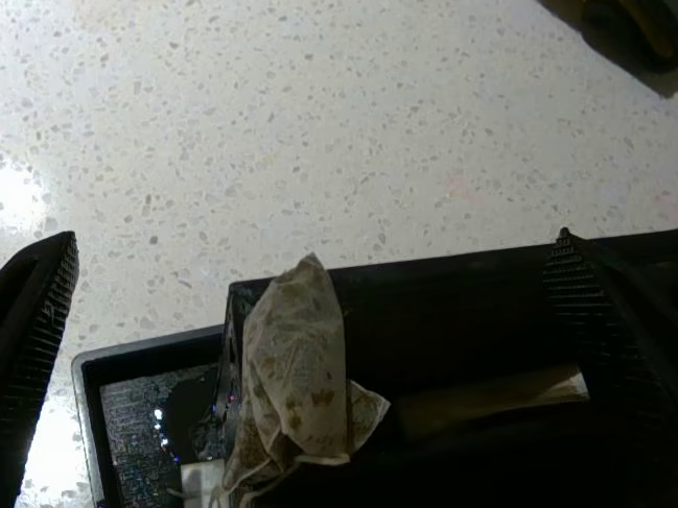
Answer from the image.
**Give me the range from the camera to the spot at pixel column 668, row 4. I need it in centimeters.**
Approx. 30.9 centimeters.

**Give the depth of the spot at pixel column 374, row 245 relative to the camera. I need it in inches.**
Approx. 10.2 inches.

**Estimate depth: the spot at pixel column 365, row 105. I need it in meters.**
Approx. 0.290 meters.

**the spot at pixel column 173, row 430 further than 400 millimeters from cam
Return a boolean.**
False

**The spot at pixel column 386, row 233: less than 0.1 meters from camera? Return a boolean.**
False

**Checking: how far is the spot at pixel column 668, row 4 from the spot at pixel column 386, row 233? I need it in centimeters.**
Approx. 16.4 centimeters.

